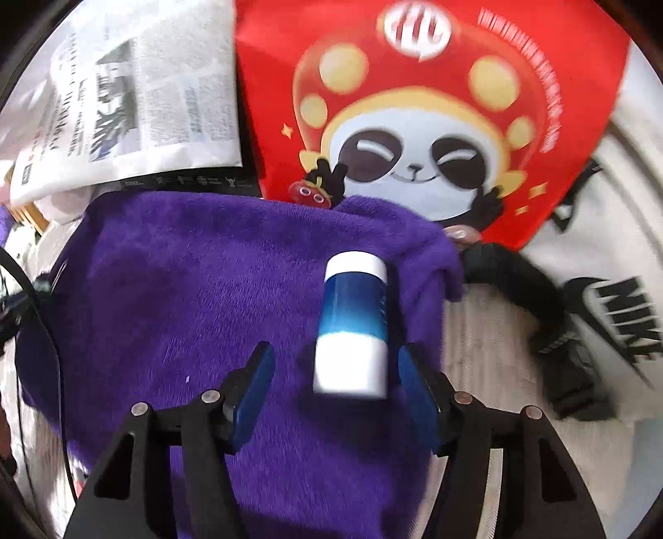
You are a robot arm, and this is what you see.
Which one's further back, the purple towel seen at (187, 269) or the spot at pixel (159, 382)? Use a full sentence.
When the purple towel seen at (187, 269) and the spot at pixel (159, 382) are compared by camera distance, the farther is the purple towel seen at (187, 269).

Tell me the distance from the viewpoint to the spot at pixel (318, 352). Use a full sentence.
The distance between the lens and the spot at pixel (318, 352) is 0.121 meters.

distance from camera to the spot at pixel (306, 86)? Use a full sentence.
The spot at pixel (306, 86) appears at a camera distance of 0.112 meters.

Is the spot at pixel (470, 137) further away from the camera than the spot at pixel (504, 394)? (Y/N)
N.

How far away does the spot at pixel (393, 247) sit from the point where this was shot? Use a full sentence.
The camera is separated from the spot at pixel (393, 247) by 0.149 meters.

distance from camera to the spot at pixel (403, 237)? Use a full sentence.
In camera coordinates, the spot at pixel (403, 237) has a depth of 0.147 meters.

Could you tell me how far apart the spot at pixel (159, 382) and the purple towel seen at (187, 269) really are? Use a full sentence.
The segment joining the spot at pixel (159, 382) and the purple towel seen at (187, 269) has a length of 0.085 meters.

